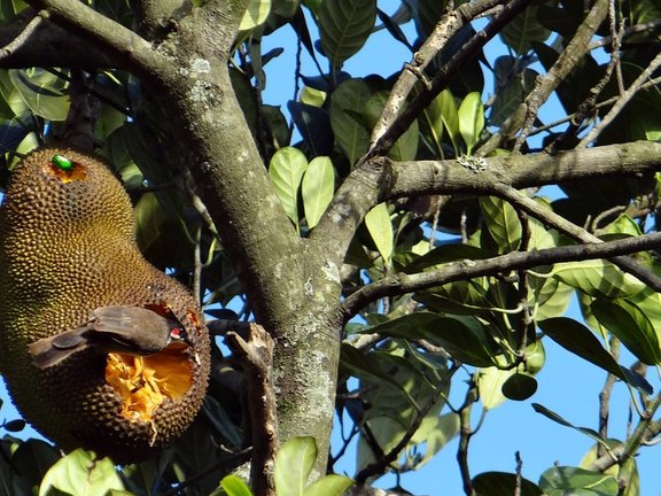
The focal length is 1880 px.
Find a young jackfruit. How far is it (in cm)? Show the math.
Pixel: (88, 307)
Endpoints: (31, 153), (144, 456)
Size in the image = sqrt((144 - 31)**2 + (456 - 153)**2) = 323 px
True size ~ 37.3 cm
Distance from the camera = focal length * true size / size in the image = 1880 * 37.3 / 323 = 217.1 cm
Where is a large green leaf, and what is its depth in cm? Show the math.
Pixel: (445, 335)
Endpoints: (372, 326), (496, 350)
Size in the image = sqrt((496 - 372)**2 + (350 - 326)**2) = 126 px
True size ~ 15.0 cm
Distance from the camera = focal length * true size / size in the image = 1880 * 15.0 / 126 = 223.8 cm
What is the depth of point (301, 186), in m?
2.38
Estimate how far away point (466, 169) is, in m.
2.20
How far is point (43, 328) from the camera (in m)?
2.17
